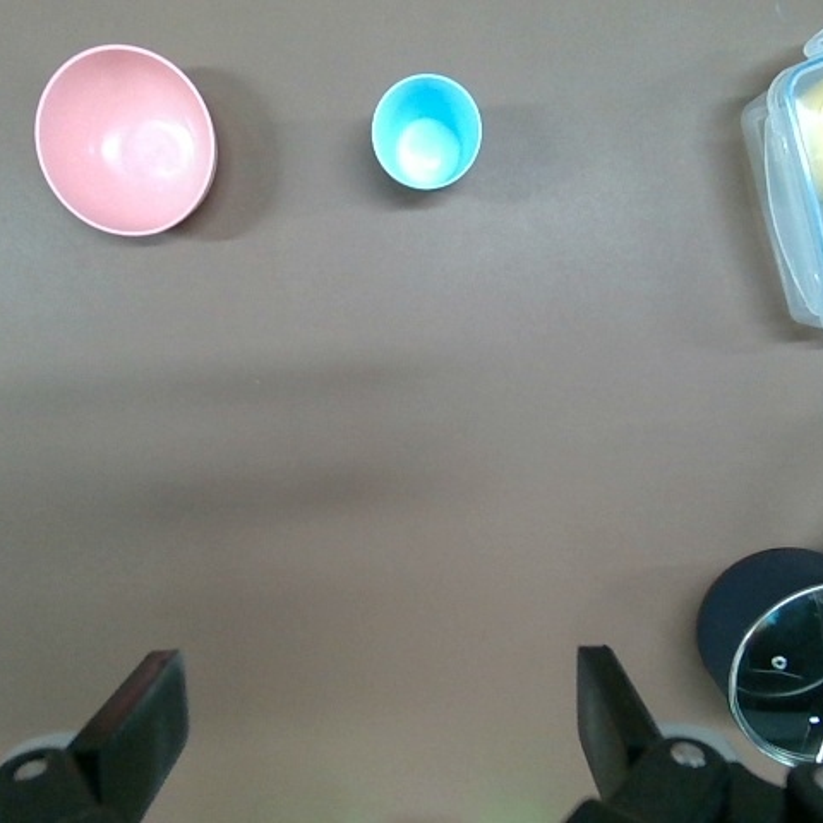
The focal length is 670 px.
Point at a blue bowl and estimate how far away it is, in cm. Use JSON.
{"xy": [426, 132], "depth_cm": 53.6}
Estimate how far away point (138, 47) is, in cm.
53.4
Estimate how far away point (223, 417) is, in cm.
59.1
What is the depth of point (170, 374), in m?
0.585
